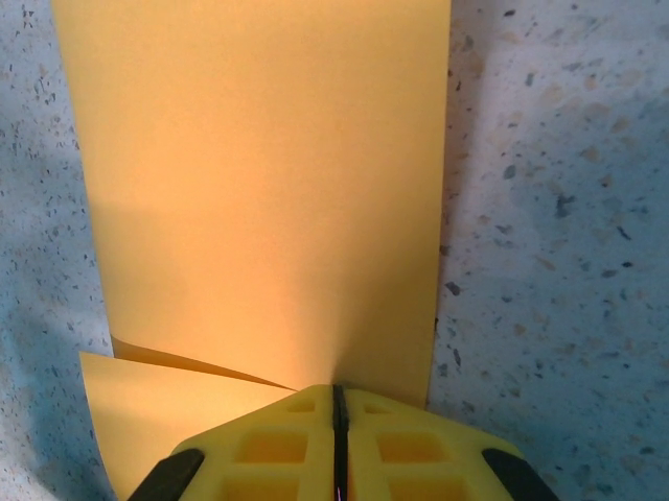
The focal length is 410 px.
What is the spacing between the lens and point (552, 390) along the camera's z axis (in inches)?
2.78

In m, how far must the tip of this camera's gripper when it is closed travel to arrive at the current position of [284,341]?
0.020

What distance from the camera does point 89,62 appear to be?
0.115 meters

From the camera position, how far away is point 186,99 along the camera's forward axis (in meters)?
0.099

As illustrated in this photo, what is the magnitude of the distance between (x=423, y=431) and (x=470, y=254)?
0.105ft

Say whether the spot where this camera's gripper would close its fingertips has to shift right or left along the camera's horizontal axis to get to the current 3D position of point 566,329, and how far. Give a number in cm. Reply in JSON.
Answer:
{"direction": "right", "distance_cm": 3.7}

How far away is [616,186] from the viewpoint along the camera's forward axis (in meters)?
0.062

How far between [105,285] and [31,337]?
64 millimetres

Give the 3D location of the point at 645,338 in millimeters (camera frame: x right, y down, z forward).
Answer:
(48, 13, 63)

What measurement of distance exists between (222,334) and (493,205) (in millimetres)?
75

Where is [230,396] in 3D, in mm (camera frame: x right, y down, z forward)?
(-29, 39, 111)

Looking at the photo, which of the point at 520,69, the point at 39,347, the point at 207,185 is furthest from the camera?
the point at 39,347

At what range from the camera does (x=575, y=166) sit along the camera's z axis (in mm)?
64

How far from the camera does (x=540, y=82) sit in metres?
0.064

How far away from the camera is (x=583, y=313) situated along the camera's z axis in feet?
0.218

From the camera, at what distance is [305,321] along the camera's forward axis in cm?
9.3

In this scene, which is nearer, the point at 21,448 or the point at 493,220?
the point at 493,220

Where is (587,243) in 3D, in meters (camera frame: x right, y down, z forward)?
(0.040, -0.002, 0.065)

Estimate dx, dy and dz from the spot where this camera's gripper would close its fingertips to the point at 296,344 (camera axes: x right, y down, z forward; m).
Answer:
(-0.011, -0.013, 0.003)

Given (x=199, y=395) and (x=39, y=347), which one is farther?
(x=39, y=347)

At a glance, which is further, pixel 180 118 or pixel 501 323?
pixel 180 118

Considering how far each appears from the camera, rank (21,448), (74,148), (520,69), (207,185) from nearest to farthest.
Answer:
(520,69) → (207,185) → (74,148) → (21,448)

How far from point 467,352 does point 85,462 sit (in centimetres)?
16.4

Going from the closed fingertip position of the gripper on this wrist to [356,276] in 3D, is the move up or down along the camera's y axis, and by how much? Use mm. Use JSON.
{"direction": "up", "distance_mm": 30}

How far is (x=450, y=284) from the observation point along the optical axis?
7.7cm
